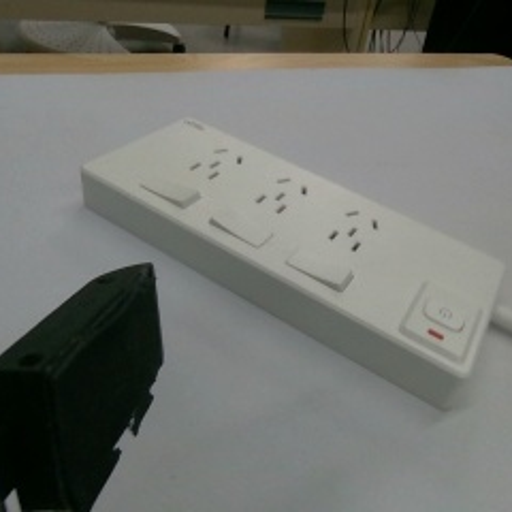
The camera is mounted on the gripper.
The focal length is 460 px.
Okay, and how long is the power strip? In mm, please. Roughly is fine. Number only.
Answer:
211
